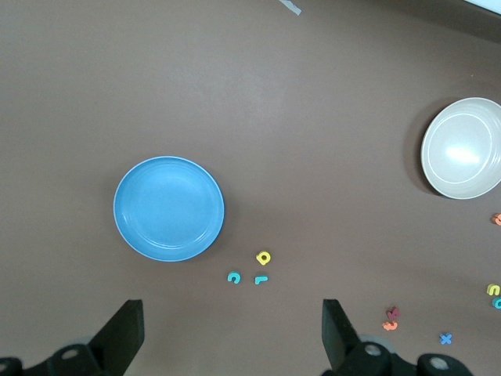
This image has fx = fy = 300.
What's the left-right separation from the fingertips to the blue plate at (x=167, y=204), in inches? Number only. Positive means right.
-5.9
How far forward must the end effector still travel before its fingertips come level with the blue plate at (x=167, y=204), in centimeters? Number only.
40.6
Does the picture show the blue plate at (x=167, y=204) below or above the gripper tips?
above
